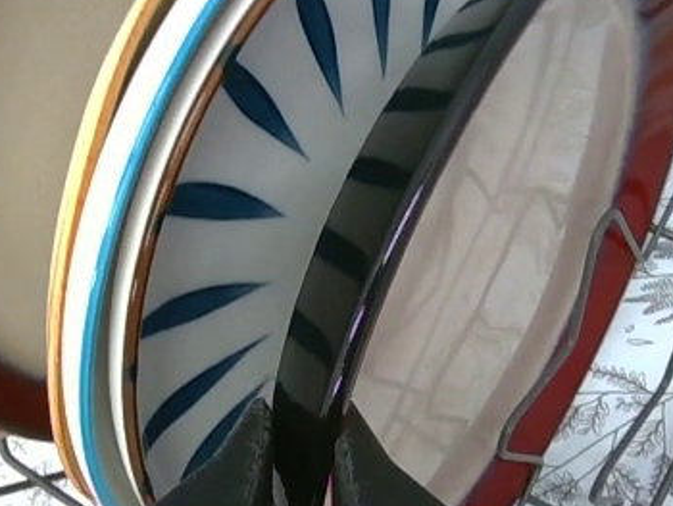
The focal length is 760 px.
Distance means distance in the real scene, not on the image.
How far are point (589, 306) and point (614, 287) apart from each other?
1.5cm

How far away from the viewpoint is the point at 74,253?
0.463 feet

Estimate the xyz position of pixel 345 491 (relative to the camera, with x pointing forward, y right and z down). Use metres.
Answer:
(0.101, 0.001, 0.033)

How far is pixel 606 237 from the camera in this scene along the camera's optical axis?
246 millimetres

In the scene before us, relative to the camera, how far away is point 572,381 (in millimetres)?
275

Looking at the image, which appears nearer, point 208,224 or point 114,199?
point 114,199

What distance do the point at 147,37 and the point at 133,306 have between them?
0.049 m

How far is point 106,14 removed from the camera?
0.680ft

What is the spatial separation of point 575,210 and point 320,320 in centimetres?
12.6

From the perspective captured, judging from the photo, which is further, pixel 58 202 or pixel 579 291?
pixel 579 291

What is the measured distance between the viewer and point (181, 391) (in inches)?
6.88

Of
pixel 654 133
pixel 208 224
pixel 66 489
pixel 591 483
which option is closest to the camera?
pixel 208 224

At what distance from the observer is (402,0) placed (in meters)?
0.191

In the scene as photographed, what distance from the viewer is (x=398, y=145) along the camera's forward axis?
0.402 ft

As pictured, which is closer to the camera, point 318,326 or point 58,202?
point 318,326

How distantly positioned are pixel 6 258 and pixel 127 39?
101 millimetres

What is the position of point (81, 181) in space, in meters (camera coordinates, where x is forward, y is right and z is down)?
(0.140, -0.047, -0.013)

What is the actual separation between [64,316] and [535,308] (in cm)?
14.2

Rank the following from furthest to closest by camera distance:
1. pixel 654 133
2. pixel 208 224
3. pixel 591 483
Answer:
pixel 591 483 > pixel 654 133 > pixel 208 224

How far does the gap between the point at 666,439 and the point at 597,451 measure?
26 mm

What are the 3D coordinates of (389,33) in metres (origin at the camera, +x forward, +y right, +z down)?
(0.191, 0.013, -0.054)

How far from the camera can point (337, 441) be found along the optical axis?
0.388 ft

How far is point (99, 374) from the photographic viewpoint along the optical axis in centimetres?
14.4
